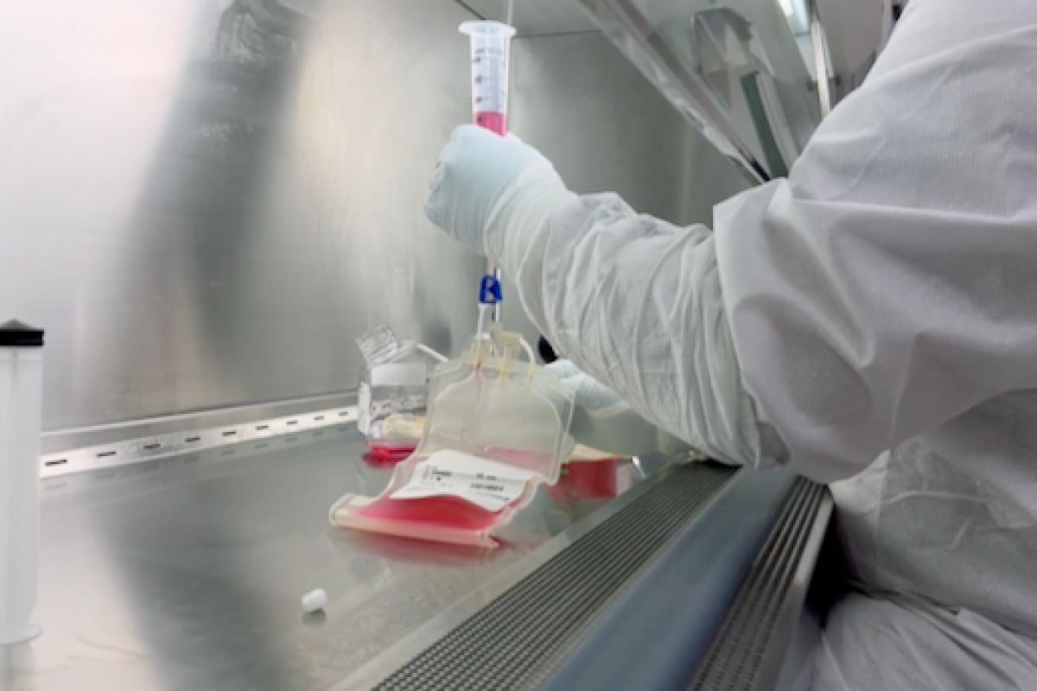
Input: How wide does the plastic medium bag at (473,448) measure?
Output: About 117 mm across.
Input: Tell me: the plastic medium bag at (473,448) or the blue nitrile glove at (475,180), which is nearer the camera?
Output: The blue nitrile glove, by the look of it.
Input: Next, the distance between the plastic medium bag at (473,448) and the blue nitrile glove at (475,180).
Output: Best guess: 257 mm.
